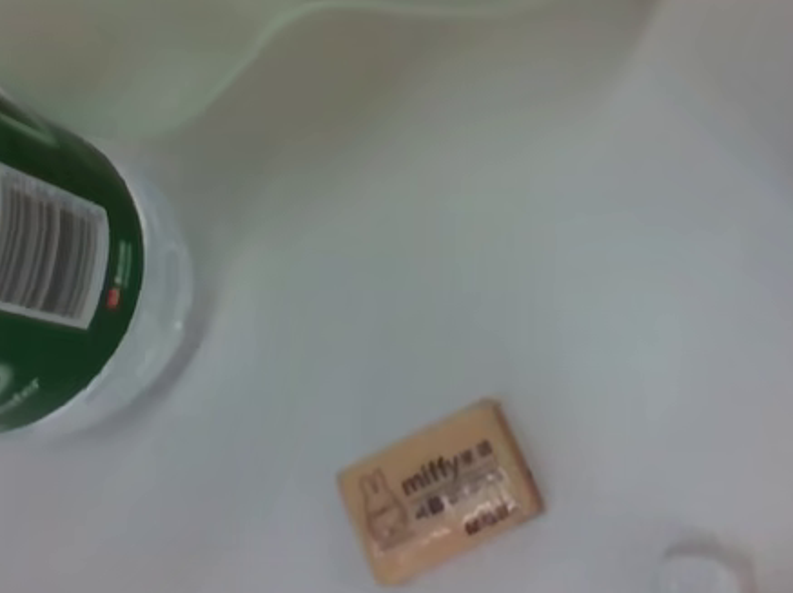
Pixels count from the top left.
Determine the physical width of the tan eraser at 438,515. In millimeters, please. 22
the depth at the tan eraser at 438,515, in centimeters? 19.2
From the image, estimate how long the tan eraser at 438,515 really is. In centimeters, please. 3.2
